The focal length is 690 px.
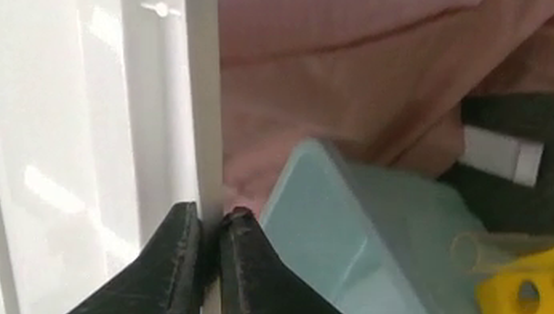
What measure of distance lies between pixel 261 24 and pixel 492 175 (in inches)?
10.11

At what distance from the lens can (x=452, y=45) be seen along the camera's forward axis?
0.469m

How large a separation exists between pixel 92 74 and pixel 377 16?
0.964ft

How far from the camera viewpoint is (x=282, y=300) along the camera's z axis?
3.57 inches

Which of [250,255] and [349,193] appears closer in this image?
[250,255]

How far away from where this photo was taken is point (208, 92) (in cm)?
13.7

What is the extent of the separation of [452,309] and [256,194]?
256 millimetres

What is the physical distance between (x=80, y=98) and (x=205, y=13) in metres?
0.042

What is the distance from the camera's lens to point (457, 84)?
505 mm

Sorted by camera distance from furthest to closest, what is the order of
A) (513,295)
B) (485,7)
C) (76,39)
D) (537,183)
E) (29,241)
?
(537,183) > (485,7) > (513,295) > (29,241) > (76,39)

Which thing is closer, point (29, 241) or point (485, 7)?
point (29, 241)

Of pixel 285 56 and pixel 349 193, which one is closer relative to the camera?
pixel 285 56

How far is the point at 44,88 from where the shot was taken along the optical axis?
0.523ft

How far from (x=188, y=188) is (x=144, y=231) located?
0.023 meters

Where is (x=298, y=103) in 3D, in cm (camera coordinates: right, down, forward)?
(1.3, -3.4, 43.4)

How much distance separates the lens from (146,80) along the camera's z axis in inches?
5.57

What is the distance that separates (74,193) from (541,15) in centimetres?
38.9

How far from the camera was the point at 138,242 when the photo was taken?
16.5cm

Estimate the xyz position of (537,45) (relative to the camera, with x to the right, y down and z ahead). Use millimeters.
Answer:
(186, -81, 511)

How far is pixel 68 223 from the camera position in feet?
0.582

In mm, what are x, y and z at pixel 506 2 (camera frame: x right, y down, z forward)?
(149, -102, 462)

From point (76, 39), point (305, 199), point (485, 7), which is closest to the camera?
point (76, 39)

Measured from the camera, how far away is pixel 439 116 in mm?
532
